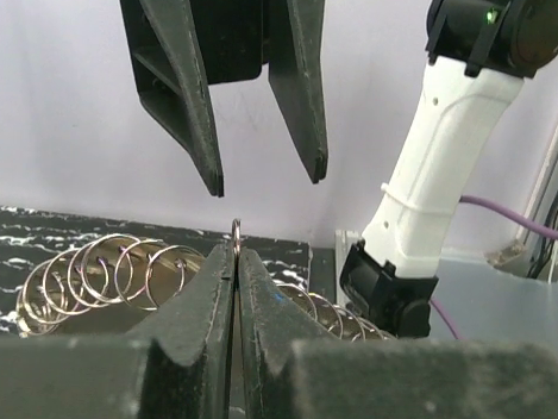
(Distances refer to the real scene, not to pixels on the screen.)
1. How far is the point at column 426, row 143 from the point at column 224, row 232?
17.6 inches
2. Give me the range from the camera to the point at column 179, row 226.
31.2 inches
3. What's the range from the camera to the point at column 447, row 127?
15.6 inches
4. Of the point at column 426, row 143 and the point at column 496, row 226, which has the smaller depth?
the point at column 426, row 143
5. Using depth, how far is the point at column 179, row 226 from the point at column 338, row 220?
10.6 inches
6. Depth reading at the point at column 224, row 232?
31.0 inches
7. I'm checking: the point at column 23, row 106 further than 10 inches from the camera?
yes
